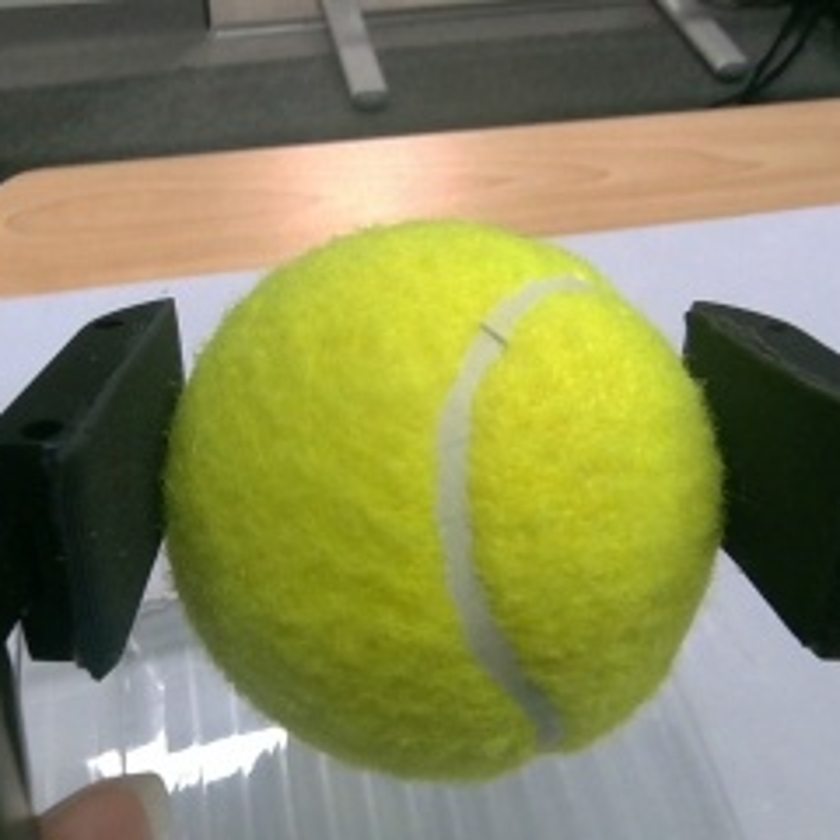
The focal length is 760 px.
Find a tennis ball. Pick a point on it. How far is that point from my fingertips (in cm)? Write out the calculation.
Where the fingertips would meet: pixel (414, 387), depth ≈ 10.8 cm
Tennis ball: pixel (446, 467), depth ≈ 6.0 cm
Forward = object depth - fingertip depth = 6.0 - 10.8 = -4.8 cm
Right of the fingertips ≈ 0.0 cm
Down from the fingertips ≈ 0.8 cm
Distance = √(forward² + right² + down²) = √((-4.8)² + 0.0² + 0.8²) = 4.9 cm
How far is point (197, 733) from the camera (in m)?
0.199
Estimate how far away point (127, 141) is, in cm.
141.6
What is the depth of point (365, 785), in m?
0.194
